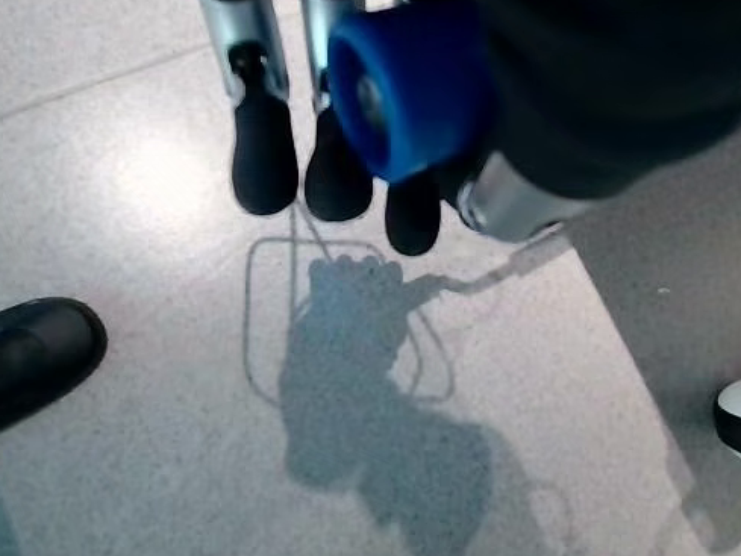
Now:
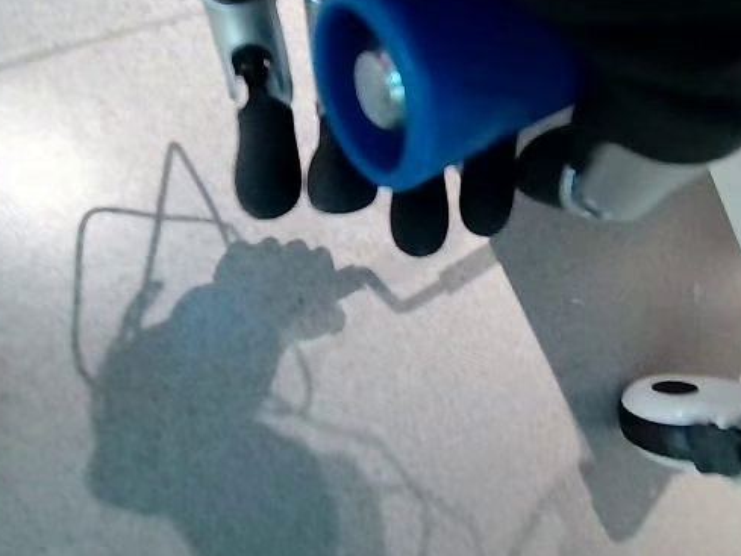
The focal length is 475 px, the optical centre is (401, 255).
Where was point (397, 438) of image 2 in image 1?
[464, 410]
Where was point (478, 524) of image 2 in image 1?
[548, 508]
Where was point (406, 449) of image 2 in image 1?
[473, 422]
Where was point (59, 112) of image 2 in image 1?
[183, 109]
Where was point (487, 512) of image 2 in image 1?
[558, 498]
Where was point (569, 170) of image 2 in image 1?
on the gripper
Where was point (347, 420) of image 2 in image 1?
[416, 387]
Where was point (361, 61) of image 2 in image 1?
moved
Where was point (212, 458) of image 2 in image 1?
[294, 406]
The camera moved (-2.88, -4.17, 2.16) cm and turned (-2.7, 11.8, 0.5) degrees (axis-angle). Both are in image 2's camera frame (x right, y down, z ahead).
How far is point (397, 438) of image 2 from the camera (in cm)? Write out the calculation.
In image 1: (464, 410)
Lens distortion: small
Without the rotation = (464, 410) rotated by (2.7, -11.8, -0.5) degrees = (367, 385)
Parallax in y = 385 - 438 = -53 px
Pixels from centre = 385 - 255 = 130 px
Depth = (focal length × move down - pixels from centre × move ahead) / parallax = (475 × (-4.17) - 130 × 2.16) / (-53) = (-1980.75 - 280.8) / (-53) = -2261.55 / (-53) = 42.7 cm
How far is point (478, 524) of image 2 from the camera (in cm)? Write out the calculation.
In image 1: (548, 508)
Lens distortion: small
Without the rotation = (548, 508) rotated by (2.7, -11.8, -0.5) degrees = (446, 470)
Parallax in y = 470 - 524 = -54 px
Pixels from centre = 470 - 255 = 215 px
Depth = (focal length × move down - pixels from centre × move ahead) / parallax = (475 × (-4.17) - 215 × 2.16) / (-54) = (-1980.75 - 464.4) / (-54) = -2445.15 / (-54) = 45.3 cm
